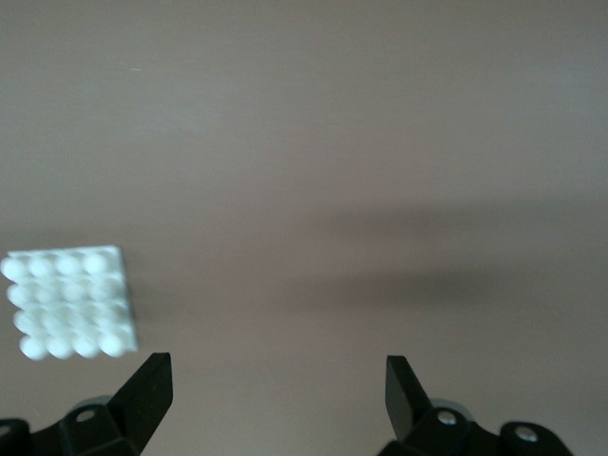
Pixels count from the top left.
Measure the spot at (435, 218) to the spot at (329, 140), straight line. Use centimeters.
Approx. 14.1 cm

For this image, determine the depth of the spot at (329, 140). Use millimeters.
Approx. 385 mm

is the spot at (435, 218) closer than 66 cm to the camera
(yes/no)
Yes

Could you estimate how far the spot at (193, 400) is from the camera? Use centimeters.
Approx. 45.0 cm

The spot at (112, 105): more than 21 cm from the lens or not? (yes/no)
Yes

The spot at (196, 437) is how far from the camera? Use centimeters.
Approx. 46.0 cm

